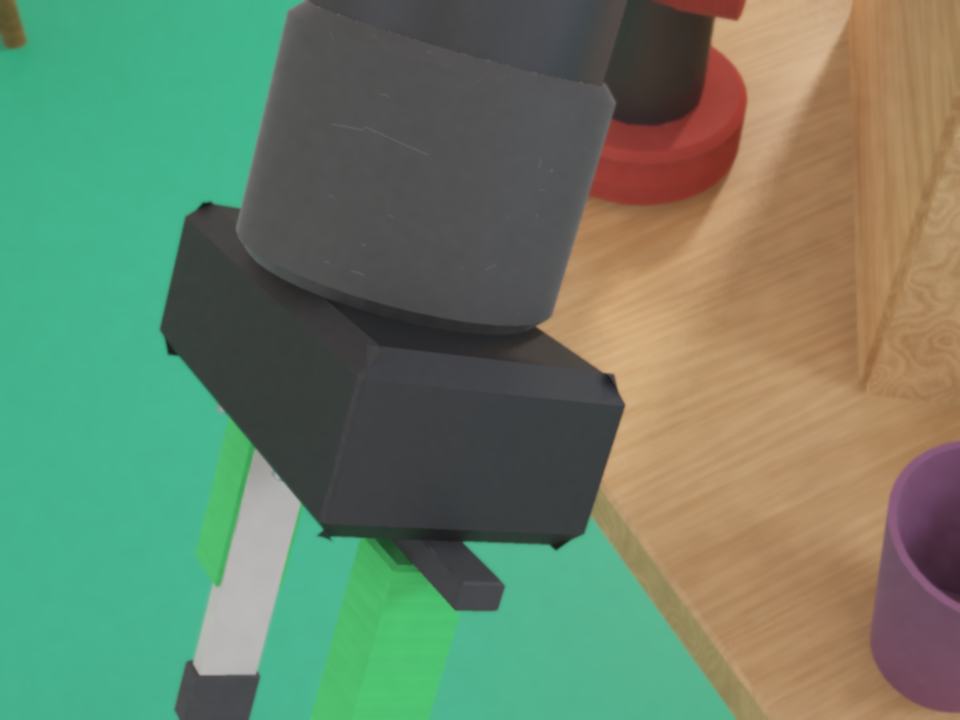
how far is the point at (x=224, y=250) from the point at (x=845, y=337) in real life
around 41.0 centimetres
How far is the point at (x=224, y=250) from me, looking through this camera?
around 30.6 centimetres
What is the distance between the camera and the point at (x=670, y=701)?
around 120.3 centimetres
